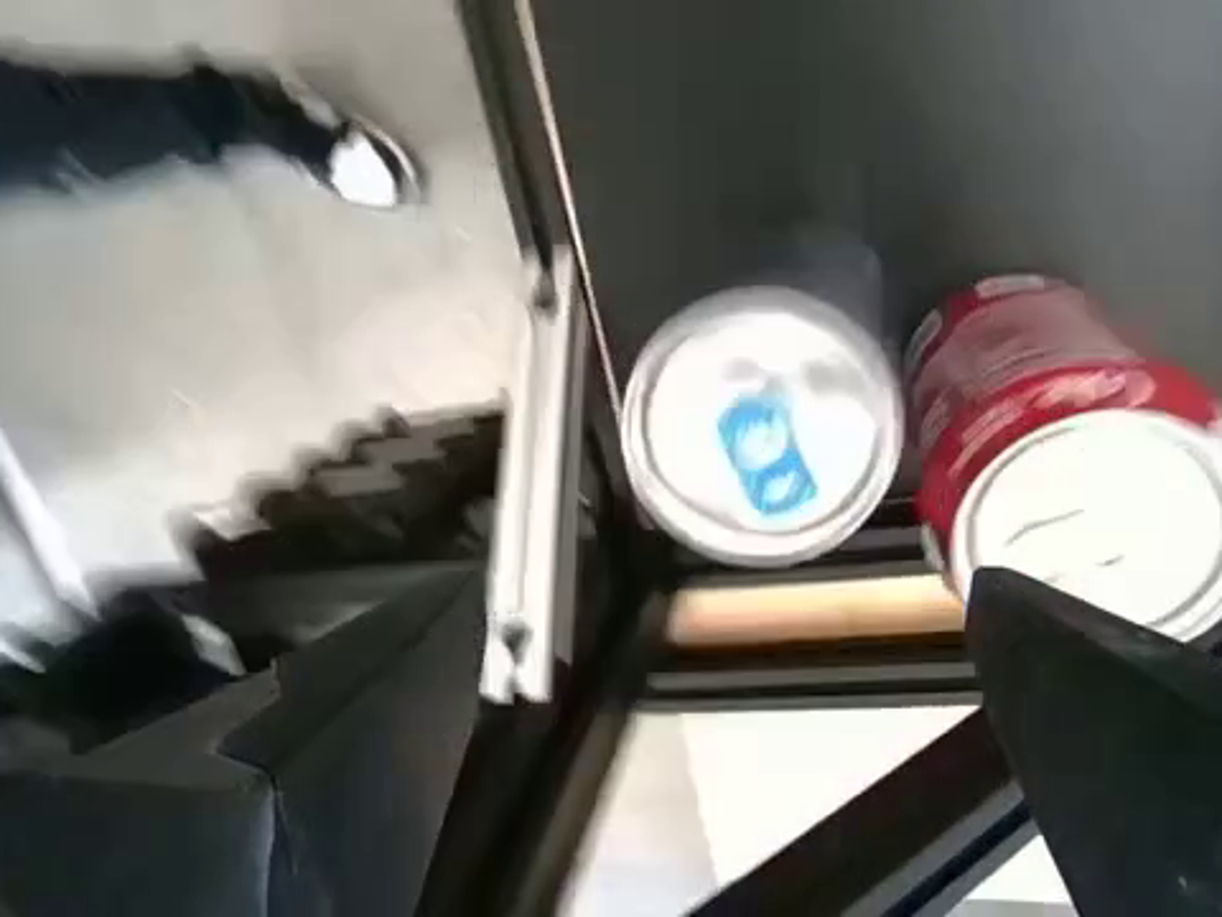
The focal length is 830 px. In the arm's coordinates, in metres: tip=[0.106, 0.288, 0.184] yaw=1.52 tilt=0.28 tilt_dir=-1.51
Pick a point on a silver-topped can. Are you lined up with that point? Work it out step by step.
Silver-topped can: pixel (765, 419)
Spot straight below the gripper: (798, 413)
Gap right in the image ≈ -0.007 m
Gap up in the image ≈ -0.001 m
Image right, in the arm's axes = (cos(yaw), sin(yaw)) = (cos(1.52), sin(1.52)) = (0.051, 0.999)
Image up, in the arm's axes = (-sin(yaw), cos(yaw)) = (-0.999, 0.051)
Move = gap right × image right + gap up × image up = -0.007 × (0.051, 0.999) + (-0.001) × (-0.999, 0.051) = (0.001, -0.007) m
Target = tip + move = (0.106, 0.288) + (0.001, -0.007) = (0.107, 0.281) m
Distance to move = √(0.001² + (-0.007)²) = 0.007 m
Lined up (within 0.02 m)? 0.007 < 0.02, so yes
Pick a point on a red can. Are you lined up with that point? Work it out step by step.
Red can: pixel (1085, 459)
Spot straight below the gripper: (798, 413)
Gap right in the image ≈ 0.055 m
Gap up in the image ≈ 0.000 m
Image right, in the arm's axes = (cos(yaw), sin(yaw)) = (cos(1.52), sin(1.52)) = (0.051, 0.999)
Image up, in the arm's axes = (-sin(yaw), cos(yaw)) = (-0.999, 0.051)
Move = gap right × image right + gap up × image up = 0.055 × (0.051, 0.999) + 0.000 × (-0.999, 0.051) = (0.003, 0.055) m
Target = tip + move = (0.106, 0.288) + (0.003, 0.055) = (0.109, 0.343) m
Distance to move = √(0.003² + 0.055²) = 0.055 m
Lined up (within 0.02 m)? 0.055 ≥ 0.02, so no
